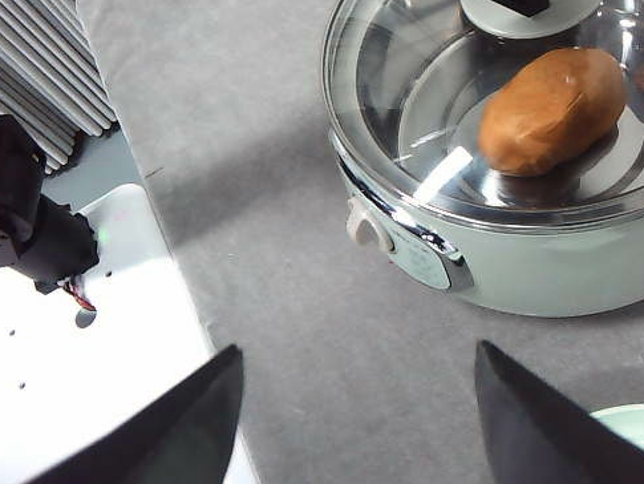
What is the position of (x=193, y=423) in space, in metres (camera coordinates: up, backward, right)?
(-0.028, -0.096, -0.020)

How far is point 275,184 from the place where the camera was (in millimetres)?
492

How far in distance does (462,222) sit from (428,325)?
0.139m

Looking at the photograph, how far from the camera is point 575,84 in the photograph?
32.5 cm

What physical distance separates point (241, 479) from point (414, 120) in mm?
267

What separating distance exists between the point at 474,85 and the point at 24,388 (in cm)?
41.3

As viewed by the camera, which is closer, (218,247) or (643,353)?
(643,353)

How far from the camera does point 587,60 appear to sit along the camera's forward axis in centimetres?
33.1

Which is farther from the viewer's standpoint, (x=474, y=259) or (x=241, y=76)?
(x=241, y=76)

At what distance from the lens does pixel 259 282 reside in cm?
45.8

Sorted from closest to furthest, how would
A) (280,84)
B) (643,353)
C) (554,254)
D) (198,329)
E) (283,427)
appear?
(554,254) → (643,353) → (283,427) → (198,329) → (280,84)

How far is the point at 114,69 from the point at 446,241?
0.456 m

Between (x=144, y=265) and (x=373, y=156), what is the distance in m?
0.260

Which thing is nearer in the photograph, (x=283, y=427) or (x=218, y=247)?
(x=283, y=427)

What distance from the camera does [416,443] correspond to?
37.3cm

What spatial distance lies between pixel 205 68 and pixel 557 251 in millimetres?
411

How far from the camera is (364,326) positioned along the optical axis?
0.416m

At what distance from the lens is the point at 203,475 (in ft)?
0.333

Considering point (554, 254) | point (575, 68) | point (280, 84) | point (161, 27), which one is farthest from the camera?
point (161, 27)

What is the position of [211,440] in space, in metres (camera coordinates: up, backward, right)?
(-0.033, -0.104, -0.018)

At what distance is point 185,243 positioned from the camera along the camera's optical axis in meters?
0.497

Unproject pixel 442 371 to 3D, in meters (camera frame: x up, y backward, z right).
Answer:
(-0.083, -0.385, 0.078)

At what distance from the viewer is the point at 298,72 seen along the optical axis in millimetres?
536
